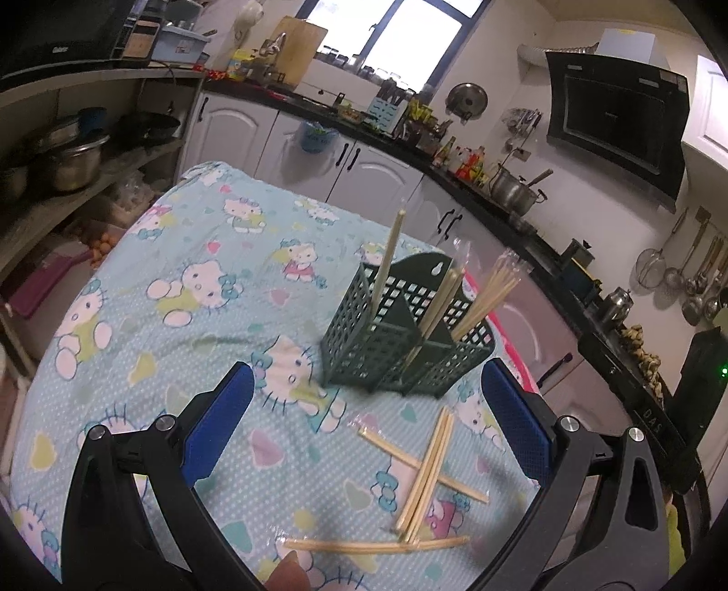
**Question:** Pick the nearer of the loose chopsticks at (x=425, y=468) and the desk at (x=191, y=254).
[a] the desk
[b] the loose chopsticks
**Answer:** [b] the loose chopsticks

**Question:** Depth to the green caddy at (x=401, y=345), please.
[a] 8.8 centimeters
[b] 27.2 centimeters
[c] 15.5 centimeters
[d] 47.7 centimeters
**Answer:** [b] 27.2 centimeters

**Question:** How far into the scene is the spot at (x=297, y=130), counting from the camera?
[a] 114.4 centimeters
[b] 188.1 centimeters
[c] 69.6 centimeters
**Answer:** [a] 114.4 centimeters

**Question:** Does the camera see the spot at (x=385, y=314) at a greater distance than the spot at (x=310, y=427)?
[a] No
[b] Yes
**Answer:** [b] Yes

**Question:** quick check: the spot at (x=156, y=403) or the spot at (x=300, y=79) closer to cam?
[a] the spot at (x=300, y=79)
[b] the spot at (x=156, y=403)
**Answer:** [b] the spot at (x=156, y=403)

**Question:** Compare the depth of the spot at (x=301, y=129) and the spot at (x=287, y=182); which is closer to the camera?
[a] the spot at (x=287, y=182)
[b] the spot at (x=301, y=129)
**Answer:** [b] the spot at (x=301, y=129)

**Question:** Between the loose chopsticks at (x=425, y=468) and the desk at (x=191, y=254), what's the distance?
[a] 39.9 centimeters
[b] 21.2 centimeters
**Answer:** [a] 39.9 centimeters

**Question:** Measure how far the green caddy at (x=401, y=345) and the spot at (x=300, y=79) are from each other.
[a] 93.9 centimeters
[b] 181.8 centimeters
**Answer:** [b] 181.8 centimeters

